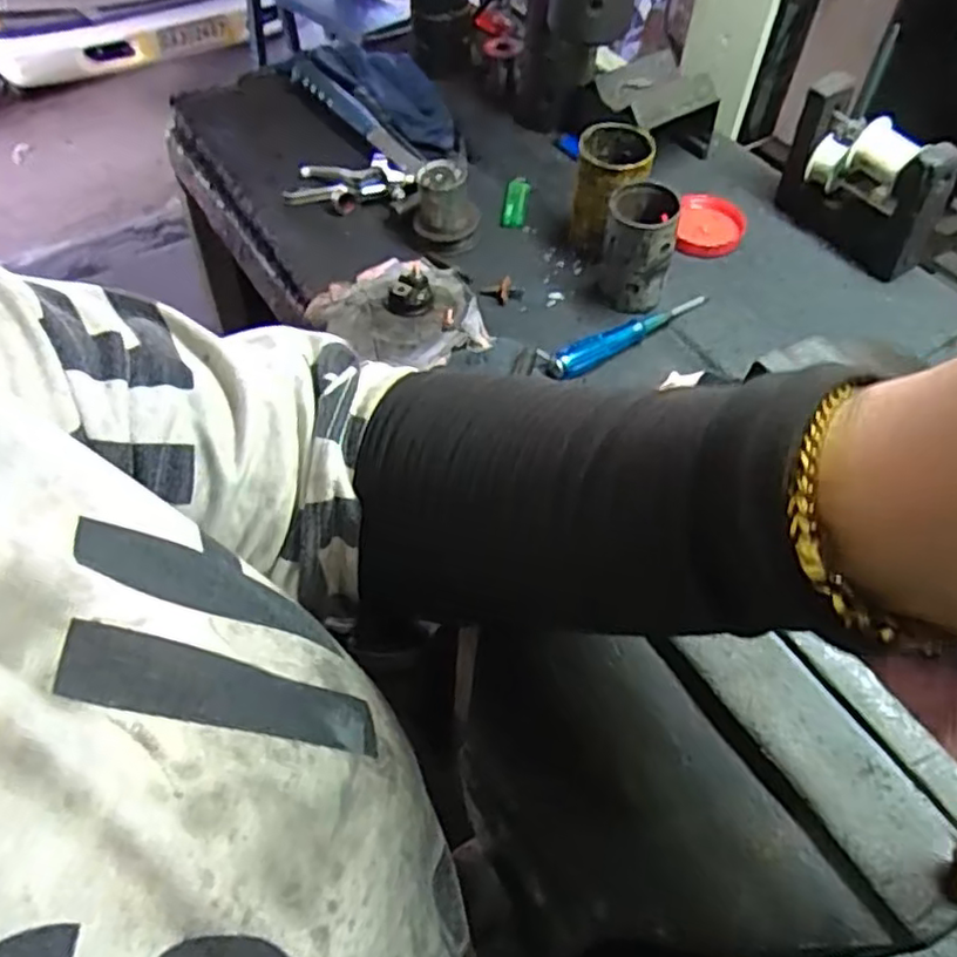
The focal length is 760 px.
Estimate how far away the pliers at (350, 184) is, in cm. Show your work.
Edges: (282, 194), (417, 190)
Real span across the line of sight ≈ 16.0 cm
Span in the image = sqrt((417 - 282)^2 + (194 - 190)^2) = 135 px
Depth = focal length * real span / span in the image = 760 * 16.0 / 135 = 90.1 cm
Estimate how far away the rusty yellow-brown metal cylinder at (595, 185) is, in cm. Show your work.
Edges: (608, 121), (592, 259)
Real span across the line of sight ≈ 14.5 cm
Span in the image = sqrt((608 - 592)^2 + (259 - 121)^2) = 139 px
Depth = focal length * real span / span in the image = 760 * 14.5 / 139 = 79.3 cm
